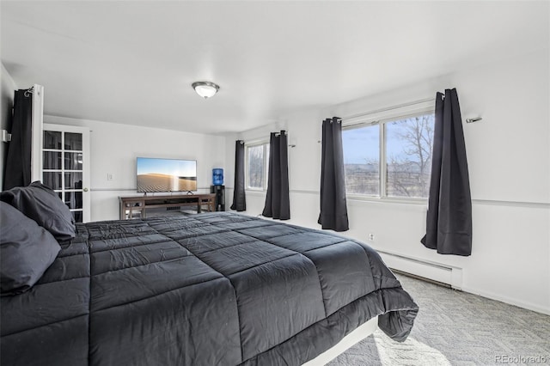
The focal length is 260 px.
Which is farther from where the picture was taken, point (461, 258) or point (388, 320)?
point (461, 258)

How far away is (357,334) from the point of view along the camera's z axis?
1.64 meters

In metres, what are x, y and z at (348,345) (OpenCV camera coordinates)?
(0.46, 1.01, 1.60)

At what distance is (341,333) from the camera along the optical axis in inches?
56.2

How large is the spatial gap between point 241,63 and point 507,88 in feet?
8.15

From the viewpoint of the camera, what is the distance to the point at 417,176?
3.09 meters

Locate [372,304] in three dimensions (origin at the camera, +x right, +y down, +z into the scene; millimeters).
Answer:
(616, 768, 1625)

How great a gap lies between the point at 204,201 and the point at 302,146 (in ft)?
8.62

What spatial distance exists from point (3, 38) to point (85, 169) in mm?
2827

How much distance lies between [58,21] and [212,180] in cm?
459

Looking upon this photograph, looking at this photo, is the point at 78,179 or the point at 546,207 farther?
the point at 78,179

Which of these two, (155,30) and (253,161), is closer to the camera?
(155,30)

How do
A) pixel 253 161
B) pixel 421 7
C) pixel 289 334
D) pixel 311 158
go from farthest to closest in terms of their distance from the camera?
pixel 253 161, pixel 311 158, pixel 421 7, pixel 289 334

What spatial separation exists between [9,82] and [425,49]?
4150 millimetres

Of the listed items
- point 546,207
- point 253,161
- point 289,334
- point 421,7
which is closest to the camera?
point 289,334

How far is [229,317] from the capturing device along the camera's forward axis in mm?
1079

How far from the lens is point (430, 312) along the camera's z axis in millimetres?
2201

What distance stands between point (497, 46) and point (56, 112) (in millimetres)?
5782

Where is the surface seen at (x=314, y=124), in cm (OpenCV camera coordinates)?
(65, -95, 417)

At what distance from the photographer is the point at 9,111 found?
280 cm

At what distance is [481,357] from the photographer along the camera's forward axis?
1640 millimetres

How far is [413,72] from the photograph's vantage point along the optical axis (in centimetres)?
264

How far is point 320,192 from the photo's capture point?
400 cm
